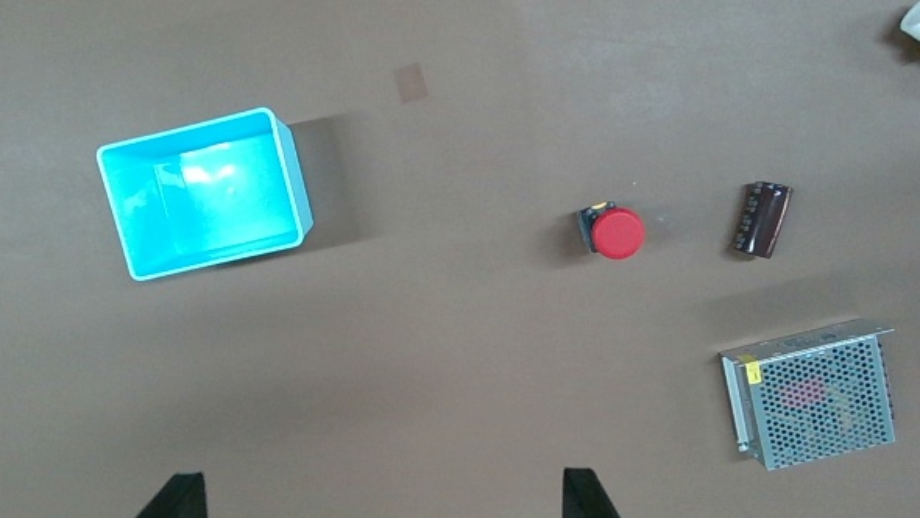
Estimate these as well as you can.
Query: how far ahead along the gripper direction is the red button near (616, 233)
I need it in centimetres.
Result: 29.2 cm
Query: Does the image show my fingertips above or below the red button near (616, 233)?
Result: below
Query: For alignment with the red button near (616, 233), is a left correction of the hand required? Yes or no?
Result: no
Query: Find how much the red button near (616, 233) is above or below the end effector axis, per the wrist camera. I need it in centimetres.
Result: 5.4 cm up
